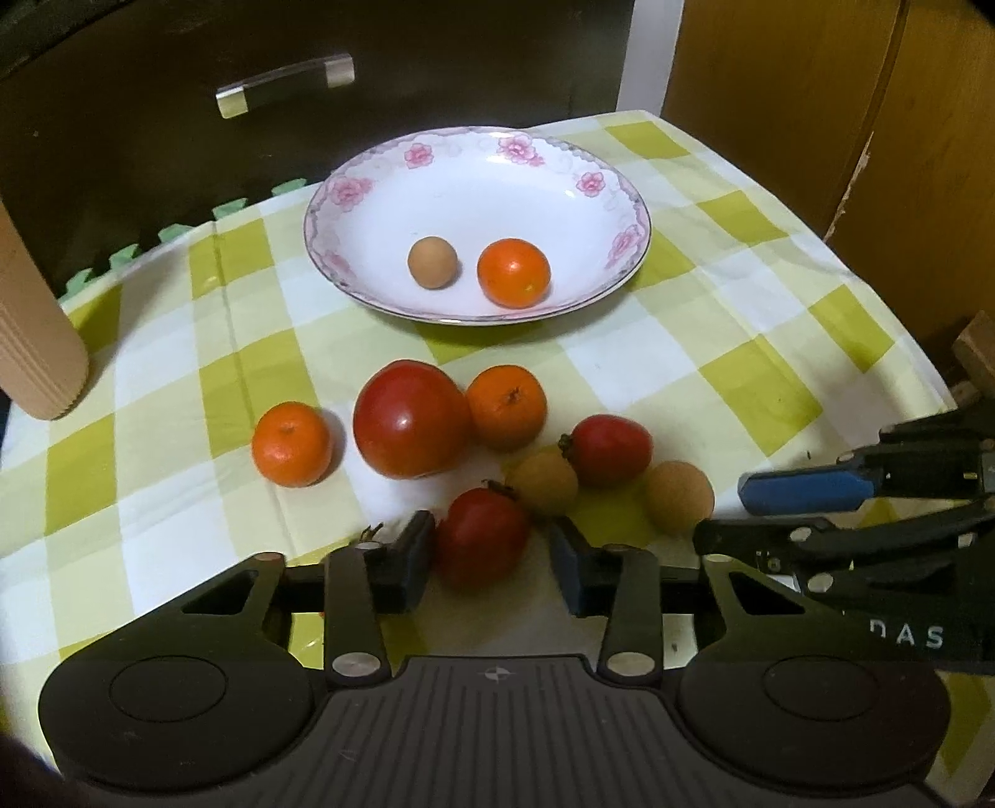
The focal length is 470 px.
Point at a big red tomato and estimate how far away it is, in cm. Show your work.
Pixel: (412, 427)
Endpoints: (397, 360), (423, 475)
Span in the image = √((423 − 397)² + (475 − 360)²) = 118 px
Actual span ≈ 4.2 cm
Distance from the camera = focal length × actual span / span in the image = 470 × 4.2 / 118 = 16.7 cm
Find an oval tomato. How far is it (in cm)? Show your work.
Pixel: (609, 450)
Endpoints: (590, 416), (628, 481)
Span in the image = √((628 − 590)² + (481 − 416)²) = 75 px
Actual span ≈ 2.9 cm
Distance from the camera = focal length × actual span / span in the image = 470 × 2.9 / 75 = 18.2 cm
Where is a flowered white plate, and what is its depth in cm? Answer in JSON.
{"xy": [474, 186], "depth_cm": 26.8}
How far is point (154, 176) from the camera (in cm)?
22.3
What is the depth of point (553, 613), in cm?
15.5
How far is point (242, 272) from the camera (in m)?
0.235
